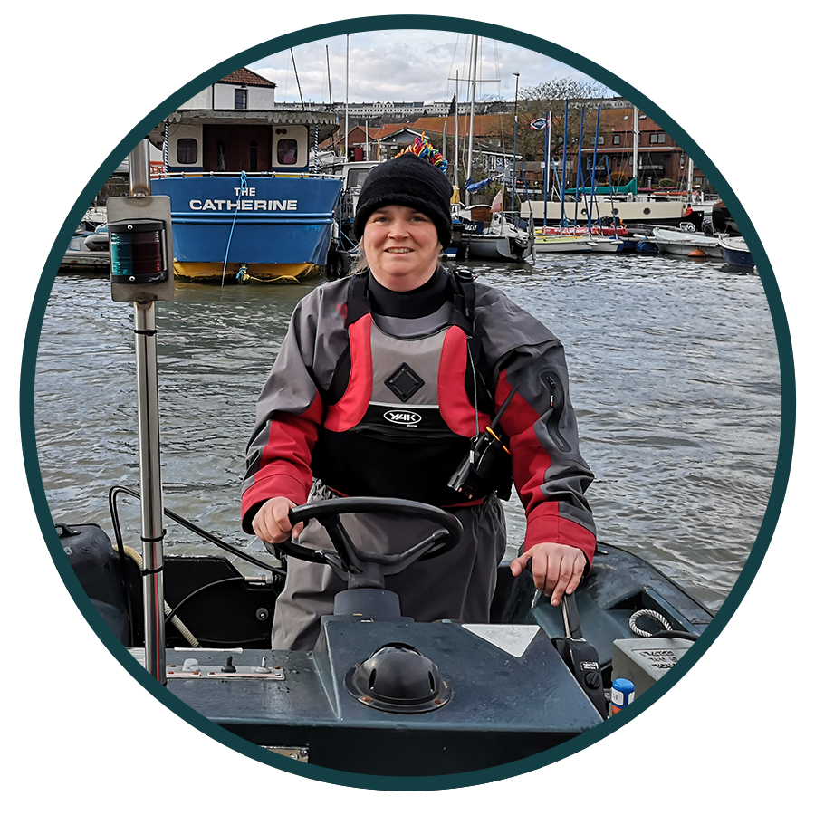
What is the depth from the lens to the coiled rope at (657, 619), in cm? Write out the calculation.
Opposite edges: (628, 625), (671, 625)
Actual size across the line of sight ≈ 10.2 cm
Size in the image = 671 - 628 = 43 px
Focal length ≈ 950 px
Distance from the camera = focal length * actual size / size in the image = 950 * 10.2 / 43 = 225.3 cm
